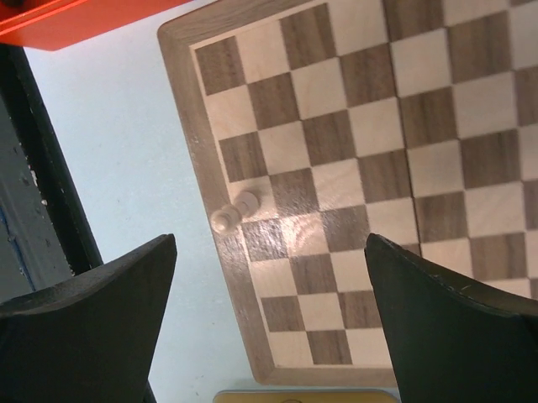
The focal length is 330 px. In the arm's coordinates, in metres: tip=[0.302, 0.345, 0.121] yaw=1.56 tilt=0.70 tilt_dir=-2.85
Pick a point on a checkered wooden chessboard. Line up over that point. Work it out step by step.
Checkered wooden chessboard: at (378, 117)
Where the gripper would land: (299, 202)
Gap right in the image ≈ 0.048 m
Gap up in the image ≈ 0.056 m
Image right, in the arm's axes = (cos(yaw), sin(yaw)) = (cos(1.56), sin(1.56)) = (0.011, 1.000)
Image up, in the arm's axes = (-sin(yaw), cos(yaw)) = (-1.000, 0.011)
Move = gap right · image right + gap up · image up = 0.048 · (0.011, 1.000) + 0.056 · (-1.000, 0.011) = (-0.055, 0.049) m
New position = tip + move = (0.302, 0.345) + (-0.055, 0.049) = (0.247, 0.394) m
Distance to move = √((-0.055)² + 0.049²) = 0.074 m
Lined up before moving (within 0.02 m)? 0.074 ≥ 0.02, so no
